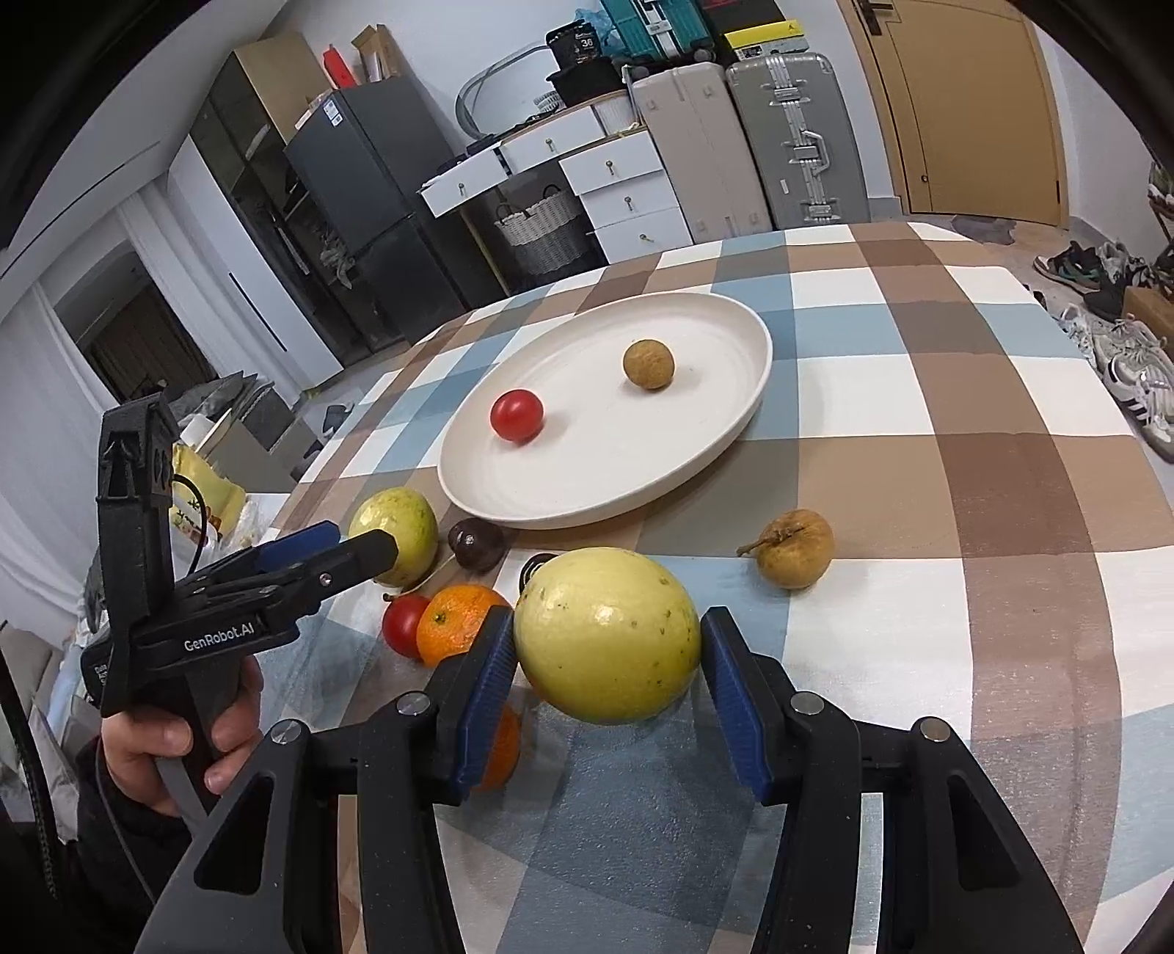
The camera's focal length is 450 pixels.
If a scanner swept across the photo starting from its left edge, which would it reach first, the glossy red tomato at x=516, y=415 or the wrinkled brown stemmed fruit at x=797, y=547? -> the glossy red tomato
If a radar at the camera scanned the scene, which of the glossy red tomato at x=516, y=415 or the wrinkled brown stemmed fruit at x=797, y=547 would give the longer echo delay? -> the glossy red tomato
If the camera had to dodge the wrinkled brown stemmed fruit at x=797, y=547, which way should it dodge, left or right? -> left
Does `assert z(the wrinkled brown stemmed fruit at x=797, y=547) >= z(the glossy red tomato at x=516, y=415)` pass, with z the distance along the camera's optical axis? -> no
